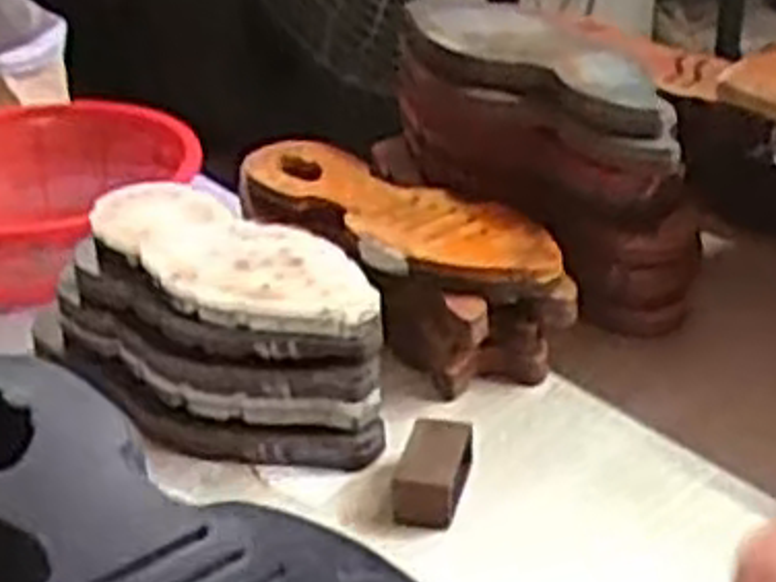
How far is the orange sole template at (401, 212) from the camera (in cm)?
96.5
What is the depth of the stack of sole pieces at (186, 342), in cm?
89.0
